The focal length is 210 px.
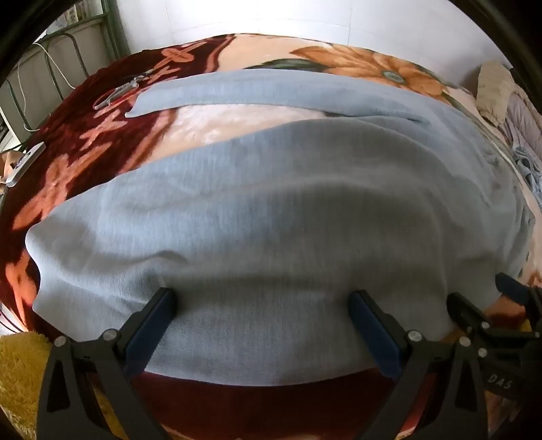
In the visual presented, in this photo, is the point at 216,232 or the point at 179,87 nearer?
the point at 216,232

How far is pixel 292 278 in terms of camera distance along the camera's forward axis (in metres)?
0.105

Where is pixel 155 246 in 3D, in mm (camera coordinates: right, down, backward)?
(-65, 10, -114)

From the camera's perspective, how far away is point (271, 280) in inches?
4.11

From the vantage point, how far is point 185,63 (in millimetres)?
350

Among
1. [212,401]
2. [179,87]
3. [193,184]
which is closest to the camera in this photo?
[212,401]

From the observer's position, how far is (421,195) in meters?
0.118

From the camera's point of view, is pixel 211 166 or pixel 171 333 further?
pixel 211 166

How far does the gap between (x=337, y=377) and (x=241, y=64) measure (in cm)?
48.2

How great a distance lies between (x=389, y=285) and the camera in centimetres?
10.2

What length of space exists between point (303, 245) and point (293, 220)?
0.049ft

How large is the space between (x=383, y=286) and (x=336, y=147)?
0.330 ft

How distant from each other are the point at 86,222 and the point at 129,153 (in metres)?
0.081

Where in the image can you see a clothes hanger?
(115, 95)

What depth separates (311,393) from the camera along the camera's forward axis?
7.9cm

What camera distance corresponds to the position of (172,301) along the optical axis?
96 mm

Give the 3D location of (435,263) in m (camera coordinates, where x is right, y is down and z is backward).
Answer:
(0.117, 0.023, -0.103)

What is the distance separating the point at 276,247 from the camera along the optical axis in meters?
0.111
